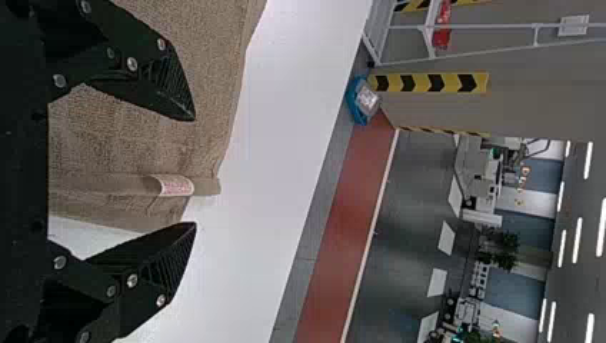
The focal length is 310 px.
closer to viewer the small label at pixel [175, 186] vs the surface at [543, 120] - The small label at pixel [175, 186]
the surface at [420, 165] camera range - 4.2 meters
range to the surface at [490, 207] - 8.1 meters
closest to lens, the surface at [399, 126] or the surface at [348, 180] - The surface at [348, 180]
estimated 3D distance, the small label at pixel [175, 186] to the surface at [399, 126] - 2.8 meters
